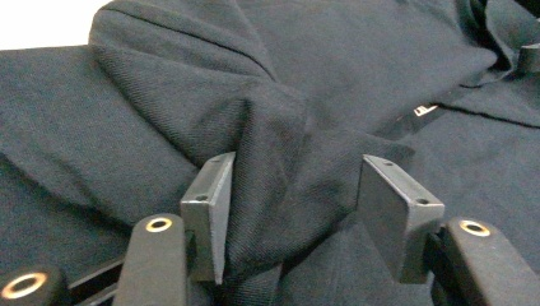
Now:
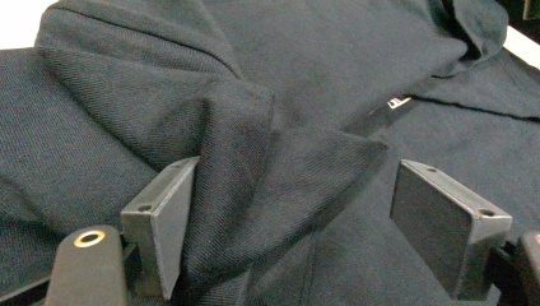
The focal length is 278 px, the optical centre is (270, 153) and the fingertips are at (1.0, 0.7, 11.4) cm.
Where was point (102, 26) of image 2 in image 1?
[149, 27]
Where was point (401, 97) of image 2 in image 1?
[428, 105]
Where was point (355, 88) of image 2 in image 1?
[384, 94]
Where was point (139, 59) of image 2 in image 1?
[182, 59]
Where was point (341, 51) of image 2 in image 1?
[370, 57]
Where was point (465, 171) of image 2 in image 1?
[492, 182]
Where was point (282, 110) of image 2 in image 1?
[314, 112]
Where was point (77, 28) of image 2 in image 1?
[125, 28]
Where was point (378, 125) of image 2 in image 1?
[405, 131]
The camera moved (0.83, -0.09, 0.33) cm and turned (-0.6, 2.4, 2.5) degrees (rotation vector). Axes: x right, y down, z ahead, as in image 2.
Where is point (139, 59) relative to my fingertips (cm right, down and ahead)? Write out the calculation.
In image 1: (182, 59)
Lens distortion: small
Without the rotation = (182, 59) rotated by (0.6, -2.4, -2.5) degrees = (164, 59)
Disparity in x = 164 - 139 = 25 px
Pixels from centre = 164 - 270 = -106 px
Depth = (focal length · move right - pixels from centre · move ahead) / disparity = (278 · 0.83 - (-106) · 0.33) / 25 = (230.74 - (-34.98)) / 25 = 265.72 / 25 = 10.6 cm
Right of the camera = (x - centre x) · depth / focal length = (139 - 270) · 10.6 / 278 = -5.0 cm
Down from the camera = (y - centre y) · depth / focal length = (59 - 153) · 10.6 / 278 = -3.6 cm
From the fingertips = (right, down, depth) - fingertips = (-5.0, -3.6, 10.6) - (1.0, 0.7, 11.4) = (-6.0, -4.3, -0.8) cm
Between the fingers? no
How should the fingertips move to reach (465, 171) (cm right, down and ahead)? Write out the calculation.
In image 1: (492, 182)
Lens distortion: small
Without the rotation = (492, 182) rotated by (0.6, -2.4, -2.5) degrees = (474, 169)
Disparity in x = 474 - 465 = 9 px, too small to triangulate
Depth ≈ 17.9 cm
Right of the camera = (x - centre x) · depth / focal length = (465 - 270) · 17.9 / 278 = 12.6 cm
Down from the camera = (y - centre y) · depth / focal length = (171 - 153) · 17.9 / 278 = 1.2 cm
From the fingertips = (right, down, depth) - fingertips = (12.6, 1.2, 17.9) - (1.0, 0.7, 11.4) = (11.6, 0.5, 6.5) cm
Between the fingers? no
